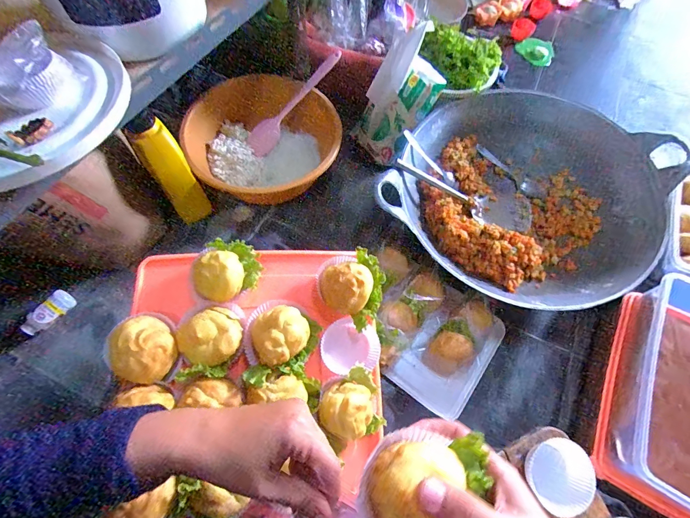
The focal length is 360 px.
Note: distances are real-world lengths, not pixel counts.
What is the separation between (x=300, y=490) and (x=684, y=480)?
1.797 feet

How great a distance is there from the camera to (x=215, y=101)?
2.223ft

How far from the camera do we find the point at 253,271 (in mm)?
436

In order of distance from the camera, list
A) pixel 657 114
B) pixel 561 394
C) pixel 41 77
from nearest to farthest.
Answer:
pixel 41 77 < pixel 561 394 < pixel 657 114

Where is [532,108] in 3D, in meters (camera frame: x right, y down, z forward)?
(0.375, -0.301, 0.716)

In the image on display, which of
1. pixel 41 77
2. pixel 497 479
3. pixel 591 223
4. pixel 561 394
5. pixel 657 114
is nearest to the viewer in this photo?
pixel 497 479

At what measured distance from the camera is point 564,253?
2.096 feet

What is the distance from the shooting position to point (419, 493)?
0.688ft

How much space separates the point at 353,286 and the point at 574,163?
55.2cm

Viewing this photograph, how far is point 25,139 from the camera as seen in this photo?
0.361 metres

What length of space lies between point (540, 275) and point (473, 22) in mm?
760

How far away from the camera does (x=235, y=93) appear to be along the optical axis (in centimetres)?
70.5

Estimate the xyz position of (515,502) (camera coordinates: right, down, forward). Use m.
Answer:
(0.108, 0.155, 0.227)

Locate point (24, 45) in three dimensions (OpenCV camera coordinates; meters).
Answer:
(-0.322, -0.214, 0.358)

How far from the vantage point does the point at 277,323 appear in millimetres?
398

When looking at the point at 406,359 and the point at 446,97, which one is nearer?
the point at 406,359

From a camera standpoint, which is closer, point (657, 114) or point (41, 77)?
point (41, 77)

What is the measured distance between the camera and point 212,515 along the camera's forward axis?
1.129ft

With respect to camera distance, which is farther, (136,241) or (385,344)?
(136,241)

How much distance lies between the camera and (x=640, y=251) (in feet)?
1.912

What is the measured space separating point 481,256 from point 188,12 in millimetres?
566

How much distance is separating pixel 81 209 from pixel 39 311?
0.178m

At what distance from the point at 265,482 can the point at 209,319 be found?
0.204 meters
